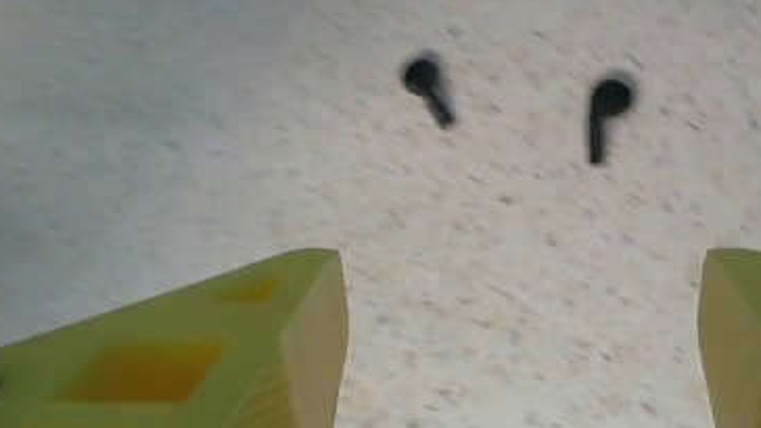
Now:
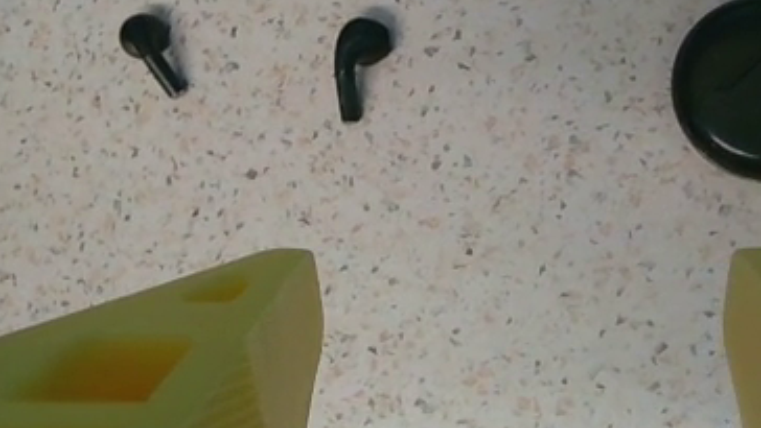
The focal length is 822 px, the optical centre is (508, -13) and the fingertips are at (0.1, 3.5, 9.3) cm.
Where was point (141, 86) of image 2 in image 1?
[414, 117]
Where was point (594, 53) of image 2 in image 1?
out of view
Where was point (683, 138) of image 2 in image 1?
out of view
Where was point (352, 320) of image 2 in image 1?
[589, 330]
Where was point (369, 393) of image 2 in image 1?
[600, 392]
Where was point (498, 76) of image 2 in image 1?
[725, 138]
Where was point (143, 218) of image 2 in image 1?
[413, 225]
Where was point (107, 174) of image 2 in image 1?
[384, 186]
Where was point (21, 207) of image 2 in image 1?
[313, 206]
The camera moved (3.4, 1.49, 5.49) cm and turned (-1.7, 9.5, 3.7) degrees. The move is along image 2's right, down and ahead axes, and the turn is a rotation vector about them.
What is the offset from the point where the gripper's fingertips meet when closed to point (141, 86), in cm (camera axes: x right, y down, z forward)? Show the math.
In image 1: (414, 117)
Lens distortion: small
Corrected for the turn = (414, 117) rotated by (1.7, -9.5, -3.7) degrees = (281, 106)
Shift in x = 281 - 141 = 140 px
Pixels from centre = 281 - 508 = -227 px
Depth = (focal length · move right - pixels from centre · move ahead) / shift = (822 · 3.4 - (-227) · 5.49) / 140 = (2794.8 - (-1246.23)) / 140 = 4041.03 / 140 = 28.9 cm
Right of the camera = (x - centre x) · depth / focal length = (141 - 508) · 28.9 / 822 = -12.9 cm
Down from the camera = (y - centre y) · depth / focal length = (86 - (-13)) · 28.9 / 822 = 3.5 cm
Offset = (right, down, depth) - fingertips = (-12.9, 3.5, 28.9) - (0.1, 3.5, 9.3) = (-13.0, 0.0, 19.6) cm
Would closing now pinch that exact spot? no
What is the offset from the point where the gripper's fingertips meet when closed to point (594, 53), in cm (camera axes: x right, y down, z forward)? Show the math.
In image 1: out of view, so can't triangulate
Depth ≈ 24.1 cm
Right of the camera = (x - centre x) · depth / focal length = (594 - 508) · 24.1 / 822 = 2.5 cm
Down from the camera = (y - centre y) · depth / focal length = (53 - (-13)) · 24.1 / 822 = 1.9 cm
Offset = (right, down, depth) - fingertips = (2.5, 1.9, 24.1) - (0.1, 3.5, 9.3) = (2.4, -1.6, 14.8) cm
Would closing now pinch that exact spot? no
